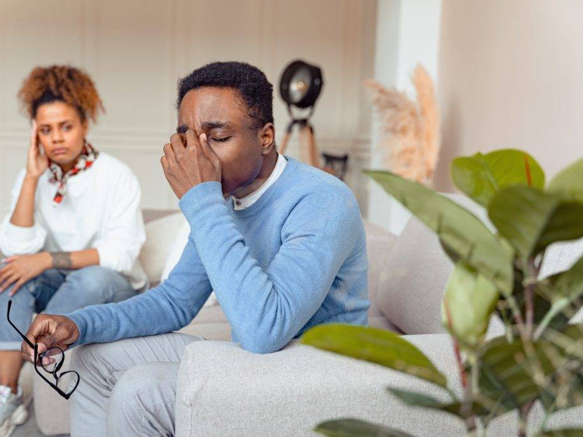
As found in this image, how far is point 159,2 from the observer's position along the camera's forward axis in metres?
6.33

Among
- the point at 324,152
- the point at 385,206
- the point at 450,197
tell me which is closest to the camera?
the point at 450,197

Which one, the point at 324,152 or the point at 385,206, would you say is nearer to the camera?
the point at 385,206

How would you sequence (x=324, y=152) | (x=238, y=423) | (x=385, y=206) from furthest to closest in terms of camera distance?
(x=324, y=152) > (x=385, y=206) > (x=238, y=423)

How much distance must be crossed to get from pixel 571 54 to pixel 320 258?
4.63 ft

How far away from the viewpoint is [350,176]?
6375 millimetres

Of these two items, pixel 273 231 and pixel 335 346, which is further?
pixel 273 231

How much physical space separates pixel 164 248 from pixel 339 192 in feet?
5.22

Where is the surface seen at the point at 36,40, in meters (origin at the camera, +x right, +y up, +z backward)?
(-2.16, 1.50, -6.30)

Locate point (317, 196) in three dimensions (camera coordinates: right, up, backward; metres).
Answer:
(0.05, 0.04, -1.33)

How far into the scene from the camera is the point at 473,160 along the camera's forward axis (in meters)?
0.73

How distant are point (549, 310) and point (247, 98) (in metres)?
0.80

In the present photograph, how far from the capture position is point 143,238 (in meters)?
2.51

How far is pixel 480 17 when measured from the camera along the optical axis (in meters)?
3.11

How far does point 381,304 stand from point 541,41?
3.57 feet

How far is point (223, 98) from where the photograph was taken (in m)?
1.38

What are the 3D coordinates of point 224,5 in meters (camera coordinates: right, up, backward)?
(-0.58, 1.83, -6.40)

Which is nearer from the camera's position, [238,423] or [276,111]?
[238,423]

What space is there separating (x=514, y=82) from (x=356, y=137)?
3.73 metres

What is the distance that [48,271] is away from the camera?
7.78 feet

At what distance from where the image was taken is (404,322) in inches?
76.3

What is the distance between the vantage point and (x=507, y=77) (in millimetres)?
2800

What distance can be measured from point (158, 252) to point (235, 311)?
167cm
